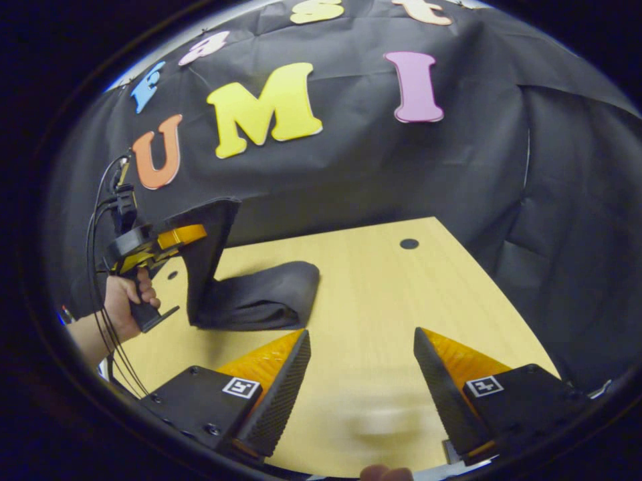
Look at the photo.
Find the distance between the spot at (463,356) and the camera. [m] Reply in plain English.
The distance between the lens and the spot at (463,356) is 0.082m.
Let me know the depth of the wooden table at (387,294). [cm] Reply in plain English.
The wooden table at (387,294) sits 41.6cm from the camera.
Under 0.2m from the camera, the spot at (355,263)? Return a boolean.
False
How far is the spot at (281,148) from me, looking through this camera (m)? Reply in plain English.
The camera is separated from the spot at (281,148) by 0.582m.
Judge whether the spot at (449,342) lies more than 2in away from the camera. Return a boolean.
True
